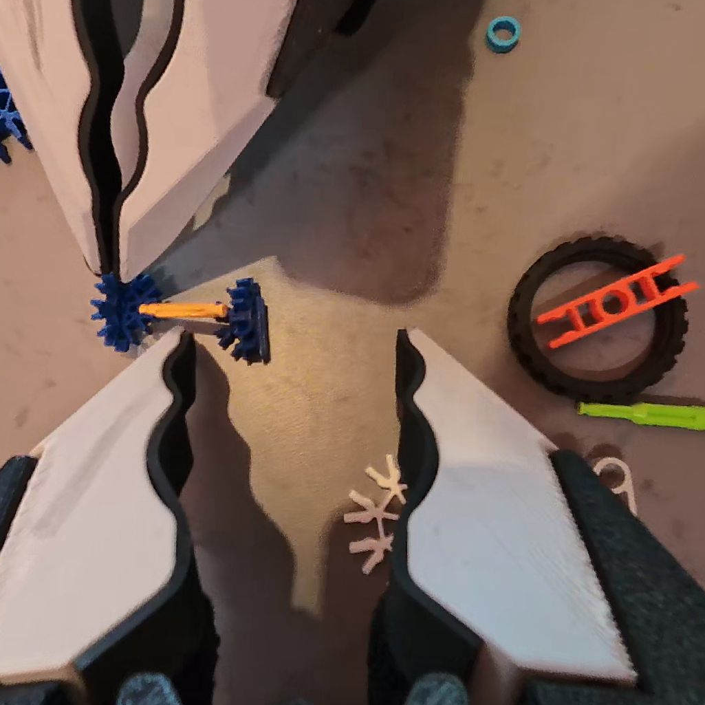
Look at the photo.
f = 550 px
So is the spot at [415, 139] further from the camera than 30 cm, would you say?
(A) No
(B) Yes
(A) No

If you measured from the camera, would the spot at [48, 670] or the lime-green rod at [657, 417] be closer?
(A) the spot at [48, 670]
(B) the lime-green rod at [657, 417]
(A) the spot at [48, 670]

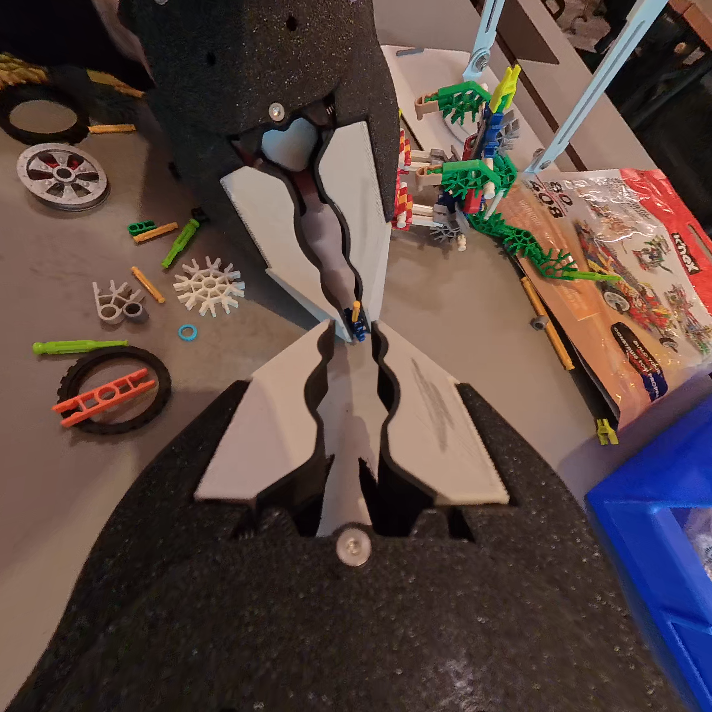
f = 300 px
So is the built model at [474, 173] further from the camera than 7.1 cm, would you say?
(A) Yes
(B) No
(A) Yes

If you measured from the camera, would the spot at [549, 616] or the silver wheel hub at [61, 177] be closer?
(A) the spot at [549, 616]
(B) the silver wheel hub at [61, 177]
(A) the spot at [549, 616]

